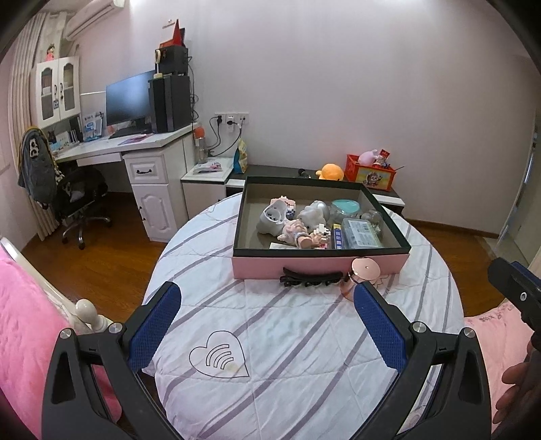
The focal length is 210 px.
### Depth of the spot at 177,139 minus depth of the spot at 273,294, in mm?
By about 843 mm.

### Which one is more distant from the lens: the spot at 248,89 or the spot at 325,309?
The farther one is the spot at 248,89.

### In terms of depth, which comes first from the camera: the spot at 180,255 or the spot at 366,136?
The spot at 180,255.

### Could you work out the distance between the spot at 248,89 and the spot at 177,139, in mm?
587 mm or so.

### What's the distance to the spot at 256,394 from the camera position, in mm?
Close to 161 mm.

